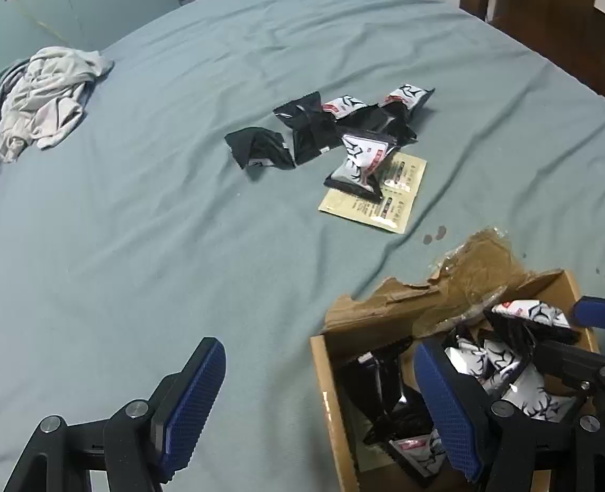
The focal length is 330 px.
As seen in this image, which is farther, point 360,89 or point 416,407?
point 360,89

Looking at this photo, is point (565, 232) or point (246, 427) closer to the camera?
point (246, 427)

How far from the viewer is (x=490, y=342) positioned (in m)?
0.185

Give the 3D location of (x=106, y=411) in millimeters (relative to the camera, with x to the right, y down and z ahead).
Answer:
(-171, 139, 217)

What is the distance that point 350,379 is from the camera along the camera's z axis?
0.654 ft

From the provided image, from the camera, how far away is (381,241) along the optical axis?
0.857 ft

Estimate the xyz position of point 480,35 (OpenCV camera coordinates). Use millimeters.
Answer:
(301, -371, 419)

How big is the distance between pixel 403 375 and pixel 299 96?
0.323 meters

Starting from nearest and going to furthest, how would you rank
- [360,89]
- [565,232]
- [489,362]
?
[489,362] → [565,232] → [360,89]

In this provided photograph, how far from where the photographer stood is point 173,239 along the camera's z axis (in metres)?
0.289

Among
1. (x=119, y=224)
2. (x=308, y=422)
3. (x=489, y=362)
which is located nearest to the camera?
(x=489, y=362)

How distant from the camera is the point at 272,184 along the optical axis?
0.304m

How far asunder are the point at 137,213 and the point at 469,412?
33.5 centimetres

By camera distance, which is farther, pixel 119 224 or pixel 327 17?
pixel 327 17

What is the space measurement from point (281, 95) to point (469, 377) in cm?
37.2

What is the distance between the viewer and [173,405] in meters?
0.077

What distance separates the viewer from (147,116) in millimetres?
400

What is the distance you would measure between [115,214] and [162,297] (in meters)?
0.129

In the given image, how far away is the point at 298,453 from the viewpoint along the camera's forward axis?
0.633 ft

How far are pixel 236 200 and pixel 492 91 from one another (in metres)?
0.346

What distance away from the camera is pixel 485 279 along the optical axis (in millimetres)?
157

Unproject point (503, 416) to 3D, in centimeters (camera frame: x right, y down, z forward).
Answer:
(5.2, 4.4, 6.5)

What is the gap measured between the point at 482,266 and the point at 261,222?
0.187 meters
